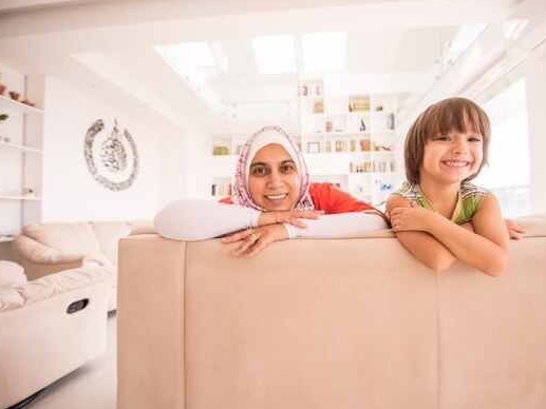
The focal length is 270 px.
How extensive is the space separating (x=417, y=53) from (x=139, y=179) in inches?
236

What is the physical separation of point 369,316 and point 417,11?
2.99 meters

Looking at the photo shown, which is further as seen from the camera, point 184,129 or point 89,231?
point 184,129

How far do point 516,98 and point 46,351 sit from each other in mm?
4604

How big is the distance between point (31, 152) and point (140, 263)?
12.5 ft

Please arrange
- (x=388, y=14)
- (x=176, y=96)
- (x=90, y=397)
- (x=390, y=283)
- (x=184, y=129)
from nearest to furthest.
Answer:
(x=390, y=283), (x=90, y=397), (x=388, y=14), (x=176, y=96), (x=184, y=129)

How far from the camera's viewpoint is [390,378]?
0.72m

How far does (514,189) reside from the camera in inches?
117

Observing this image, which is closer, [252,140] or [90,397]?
[252,140]

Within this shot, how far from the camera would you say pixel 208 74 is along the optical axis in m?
6.46

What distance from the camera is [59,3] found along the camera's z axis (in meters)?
2.81

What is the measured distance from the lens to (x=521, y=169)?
2869 mm

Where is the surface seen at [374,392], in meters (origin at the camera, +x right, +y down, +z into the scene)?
(0.28, 0.52, 0.73)

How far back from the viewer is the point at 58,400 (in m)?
1.47

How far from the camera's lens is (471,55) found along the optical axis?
2.96 meters

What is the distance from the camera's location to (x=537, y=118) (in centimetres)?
239

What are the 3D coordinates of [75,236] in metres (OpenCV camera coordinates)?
(-2.33, 0.39, 3.41)

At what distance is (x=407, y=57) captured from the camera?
5.59 m

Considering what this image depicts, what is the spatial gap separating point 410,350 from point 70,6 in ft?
13.0

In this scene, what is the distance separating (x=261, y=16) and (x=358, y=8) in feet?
3.01

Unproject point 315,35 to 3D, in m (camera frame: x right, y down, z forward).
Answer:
(0.84, -3.29, 5.33)

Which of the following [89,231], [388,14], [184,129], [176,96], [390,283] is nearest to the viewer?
[390,283]
